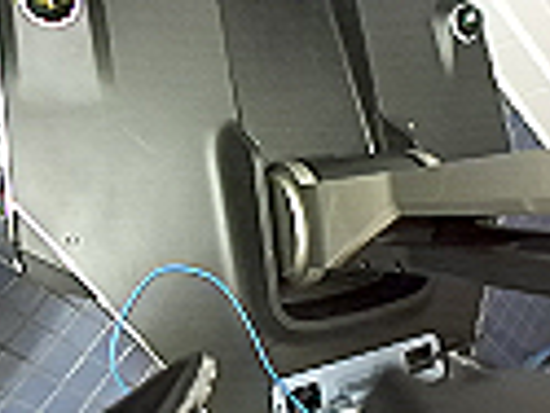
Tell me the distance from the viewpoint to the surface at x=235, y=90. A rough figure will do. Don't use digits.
Forty-three centimetres.

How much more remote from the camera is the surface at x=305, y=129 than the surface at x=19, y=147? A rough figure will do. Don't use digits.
Fifteen centimetres.

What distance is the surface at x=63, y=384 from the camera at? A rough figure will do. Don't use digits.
Sixty centimetres.

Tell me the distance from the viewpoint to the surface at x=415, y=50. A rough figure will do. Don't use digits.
Fifty-three centimetres.

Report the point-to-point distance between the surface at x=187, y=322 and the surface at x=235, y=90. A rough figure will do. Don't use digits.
Twenty-five centimetres.

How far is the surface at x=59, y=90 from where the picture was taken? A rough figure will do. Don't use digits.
Thirty-six centimetres.

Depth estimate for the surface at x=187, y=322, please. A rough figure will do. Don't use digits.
Thirty-seven centimetres.

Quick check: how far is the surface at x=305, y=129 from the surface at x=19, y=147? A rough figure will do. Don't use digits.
Thirty centimetres.

